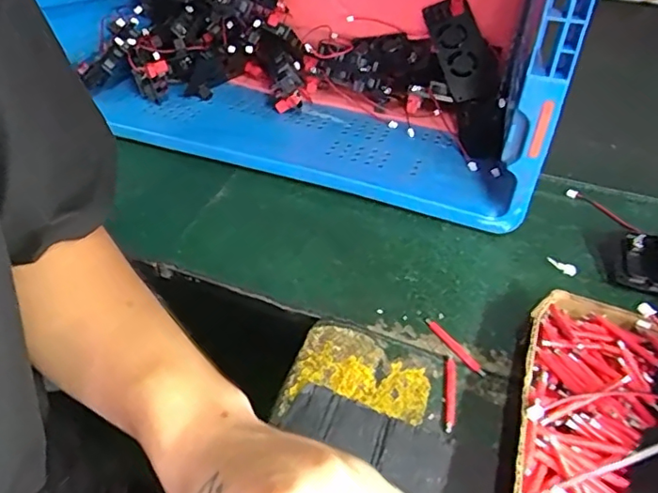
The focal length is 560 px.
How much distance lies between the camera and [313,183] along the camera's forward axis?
573 millimetres

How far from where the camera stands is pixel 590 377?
38.1cm

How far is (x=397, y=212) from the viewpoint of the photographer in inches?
21.67

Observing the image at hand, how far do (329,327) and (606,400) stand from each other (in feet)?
0.617

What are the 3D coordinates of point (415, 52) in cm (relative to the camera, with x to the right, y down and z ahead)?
(11.1, -25.5, 70.6)

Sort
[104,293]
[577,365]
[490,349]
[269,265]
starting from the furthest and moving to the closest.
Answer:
[269,265] > [490,349] > [577,365] > [104,293]

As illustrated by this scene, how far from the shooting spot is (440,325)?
17.79 inches

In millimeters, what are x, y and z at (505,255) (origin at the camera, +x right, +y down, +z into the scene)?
(159, 6, 520)

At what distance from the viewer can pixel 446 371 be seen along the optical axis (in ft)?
1.368

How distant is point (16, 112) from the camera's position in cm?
26.2

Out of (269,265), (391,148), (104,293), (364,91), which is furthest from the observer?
(364,91)

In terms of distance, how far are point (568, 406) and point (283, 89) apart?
457 mm

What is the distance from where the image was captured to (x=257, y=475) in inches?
9.29

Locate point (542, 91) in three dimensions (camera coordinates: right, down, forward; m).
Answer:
(0.170, -0.125, 0.443)

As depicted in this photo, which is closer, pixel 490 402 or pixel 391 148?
pixel 490 402

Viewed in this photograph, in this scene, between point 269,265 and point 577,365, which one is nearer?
point 577,365

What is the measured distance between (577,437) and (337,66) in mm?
496

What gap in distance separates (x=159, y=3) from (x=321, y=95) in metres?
0.257

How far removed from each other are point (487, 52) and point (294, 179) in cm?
30.3

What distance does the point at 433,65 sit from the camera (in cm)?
68.7

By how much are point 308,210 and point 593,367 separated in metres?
0.284

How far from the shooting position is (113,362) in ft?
0.994

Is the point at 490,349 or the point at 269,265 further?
the point at 269,265
